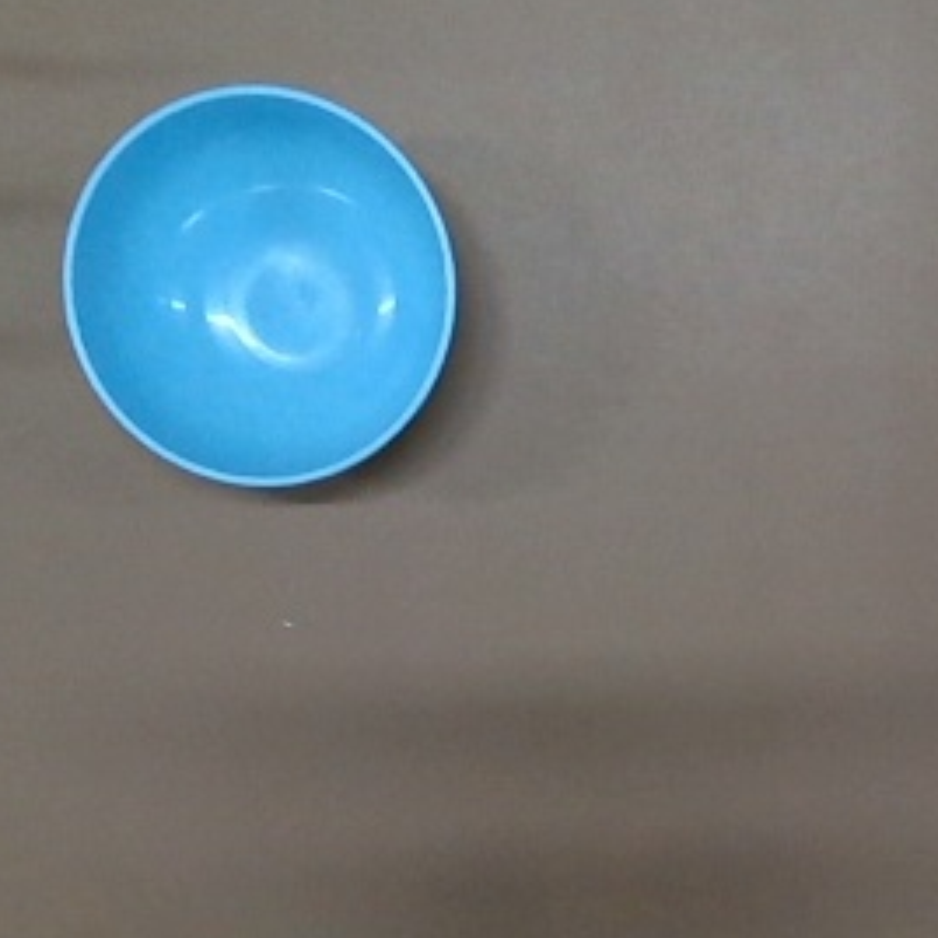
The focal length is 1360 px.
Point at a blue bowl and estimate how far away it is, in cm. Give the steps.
Pixel: (257, 243)
Edge pixels: (259, 85), (259, 484)
Size in pixels = 484 - 85 = 399 px
Actual size ≈ 13.6 cm
Distance = focal length * actual size / size in pixels = 1360 * 13.6 / 399 = 46.4 cm
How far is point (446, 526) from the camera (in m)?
0.526
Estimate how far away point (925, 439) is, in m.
0.521
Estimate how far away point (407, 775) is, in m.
0.540
